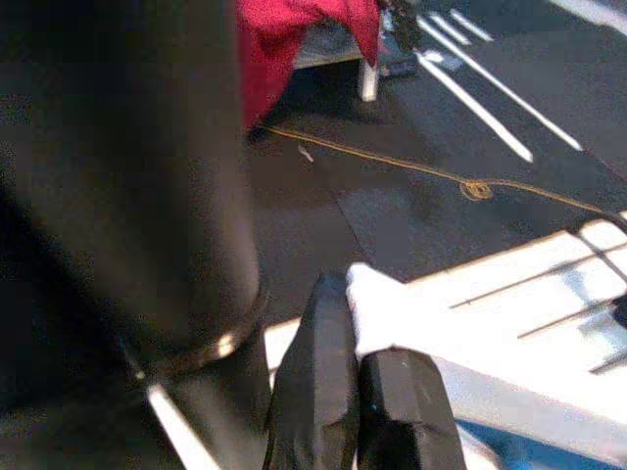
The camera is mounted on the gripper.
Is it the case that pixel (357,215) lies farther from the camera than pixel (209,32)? yes
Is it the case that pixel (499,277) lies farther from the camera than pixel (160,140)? yes
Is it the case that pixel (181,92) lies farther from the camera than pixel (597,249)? no
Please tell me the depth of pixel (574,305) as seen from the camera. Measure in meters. about 0.990 m
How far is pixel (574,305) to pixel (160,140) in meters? about 1.134 m
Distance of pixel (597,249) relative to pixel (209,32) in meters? about 1.295 m
